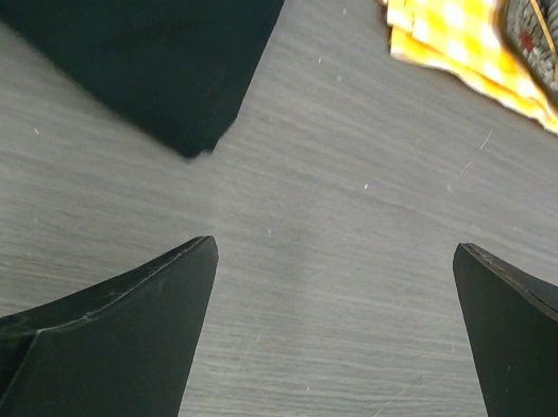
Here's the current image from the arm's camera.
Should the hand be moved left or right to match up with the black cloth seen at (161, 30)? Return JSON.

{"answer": "left"}

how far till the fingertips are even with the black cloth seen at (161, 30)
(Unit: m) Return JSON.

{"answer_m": 0.168}

